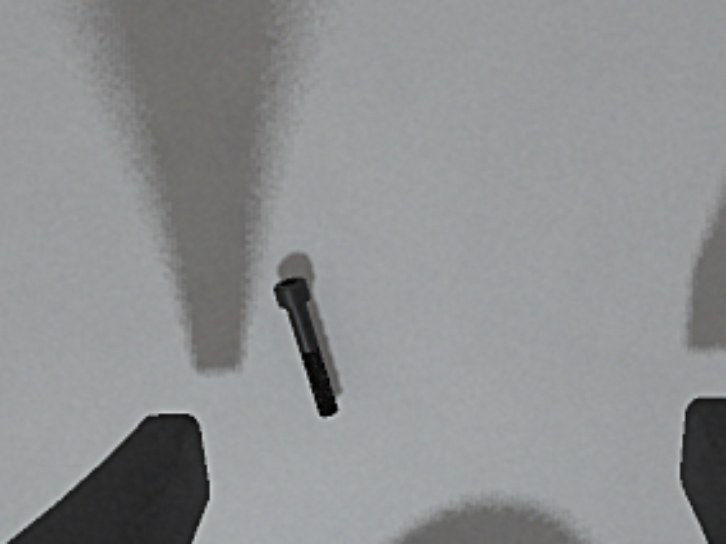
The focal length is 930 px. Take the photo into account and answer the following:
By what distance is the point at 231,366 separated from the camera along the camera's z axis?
0.442ft

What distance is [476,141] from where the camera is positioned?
0.123m

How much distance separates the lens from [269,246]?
129mm

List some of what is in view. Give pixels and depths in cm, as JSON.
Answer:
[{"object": "bolt", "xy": [308, 343], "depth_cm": 12.9}]

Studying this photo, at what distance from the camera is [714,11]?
0.116 metres

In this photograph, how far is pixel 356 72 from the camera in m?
0.121

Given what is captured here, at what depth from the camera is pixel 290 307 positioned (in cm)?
12.6

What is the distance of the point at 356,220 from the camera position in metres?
0.127

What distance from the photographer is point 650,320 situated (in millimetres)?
129
